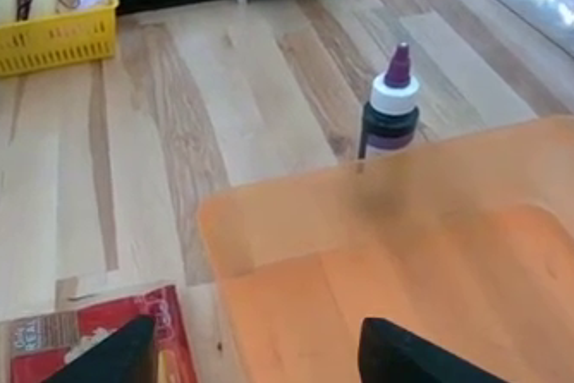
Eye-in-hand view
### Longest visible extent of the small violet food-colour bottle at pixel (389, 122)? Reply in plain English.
close to 6.7cm

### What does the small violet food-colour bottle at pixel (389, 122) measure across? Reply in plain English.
Something like 2.7cm.

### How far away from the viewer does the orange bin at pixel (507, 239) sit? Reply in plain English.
Somewhere near 37.3cm.

